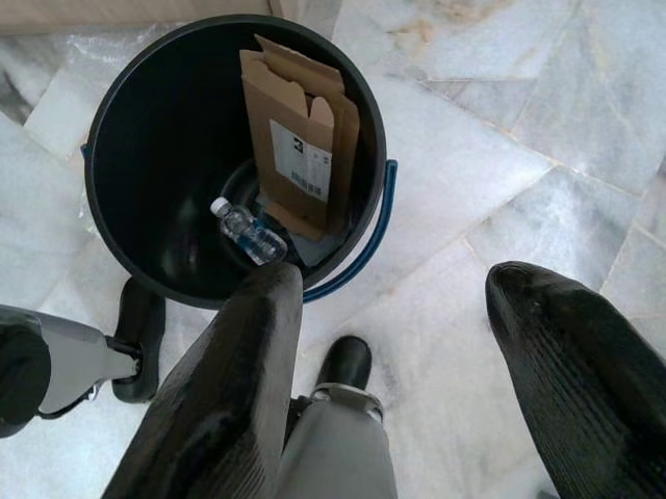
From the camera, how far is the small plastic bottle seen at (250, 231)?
25.3 inches
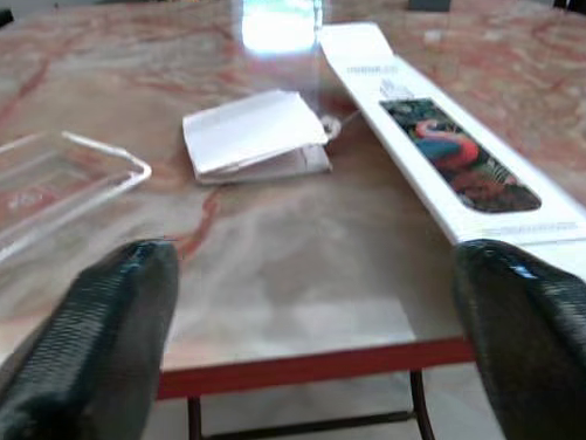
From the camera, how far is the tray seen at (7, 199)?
11.2 inches
